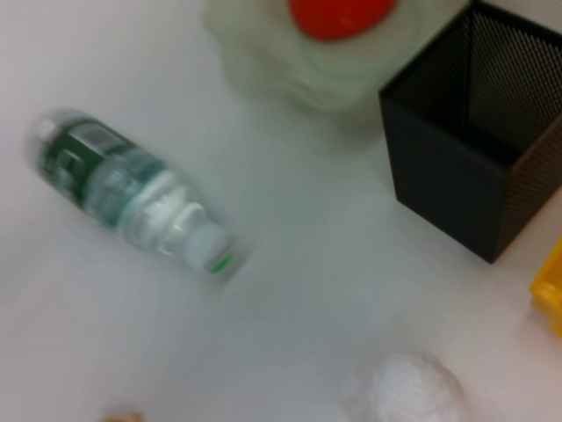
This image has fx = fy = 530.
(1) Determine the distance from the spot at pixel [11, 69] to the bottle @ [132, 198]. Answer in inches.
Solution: My estimate is 11.0 inches.
